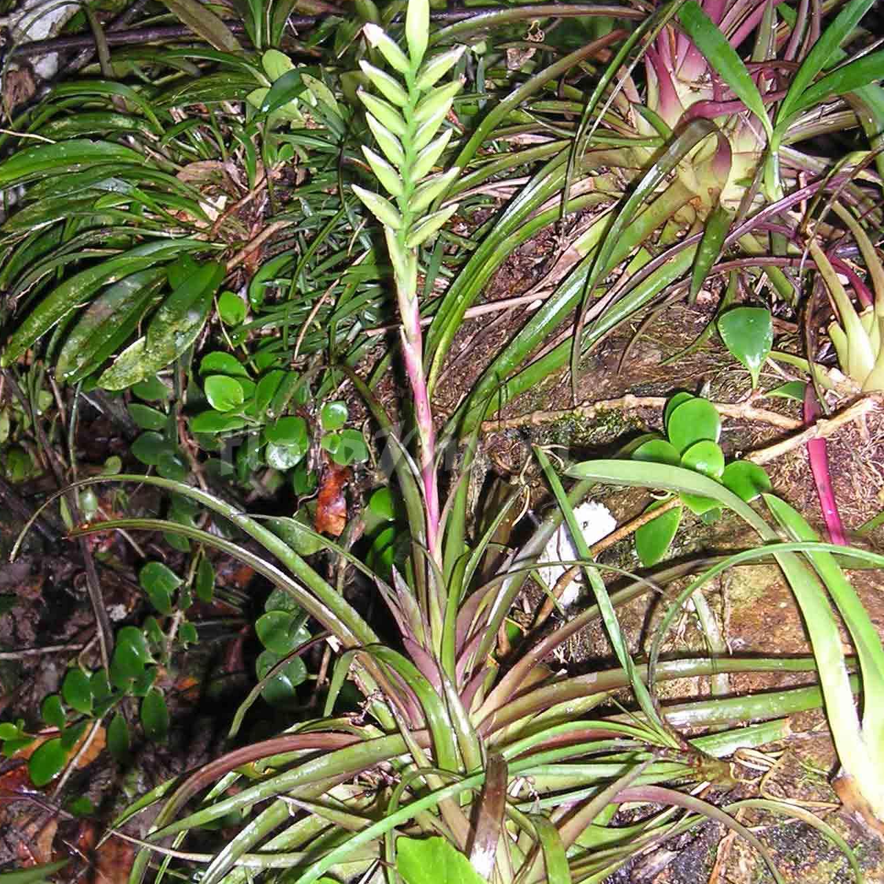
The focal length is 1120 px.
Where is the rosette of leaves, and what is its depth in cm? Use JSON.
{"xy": [698, 457], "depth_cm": 50.1}
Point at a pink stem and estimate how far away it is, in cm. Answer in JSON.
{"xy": [822, 475], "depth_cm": 51.0}
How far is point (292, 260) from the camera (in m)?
0.753
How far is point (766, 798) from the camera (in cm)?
47.3
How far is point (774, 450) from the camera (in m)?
0.530
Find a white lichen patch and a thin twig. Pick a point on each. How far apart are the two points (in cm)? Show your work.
White lichen patch: at (568, 550), depth ≈ 56.9 cm
Thin twig: at (636, 405), depth ≈ 58.0 cm
Gap in the image plane ≈ 8.3 cm
Depth gap = 58.0 - 56.9 = 1.1 cm
Distance = sqrt(gap in the image plane^2 + depth gap^2) = sqrt(8.3^2 + 1.1^2) = 8.4 cm
